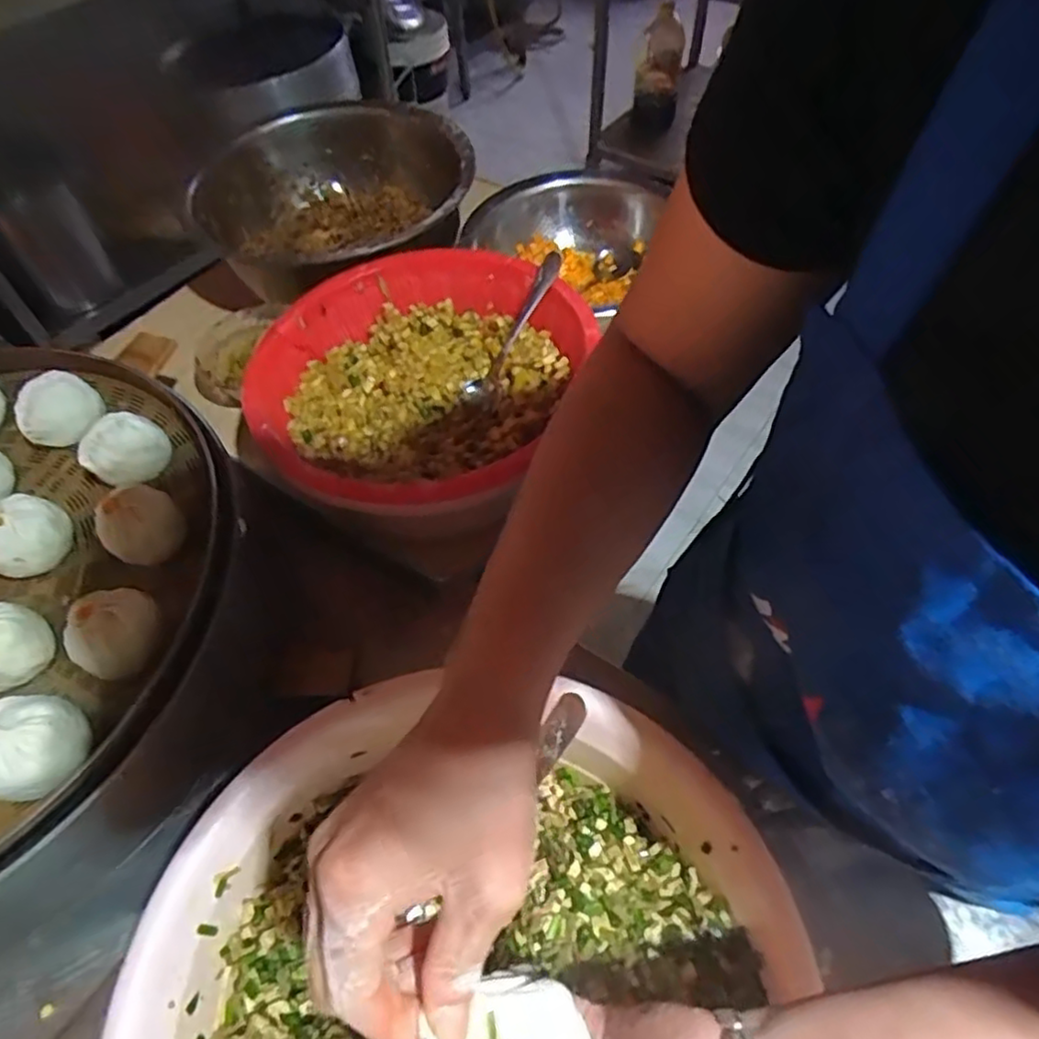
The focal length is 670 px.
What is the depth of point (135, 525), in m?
0.492
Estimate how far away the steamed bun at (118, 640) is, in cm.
47.5
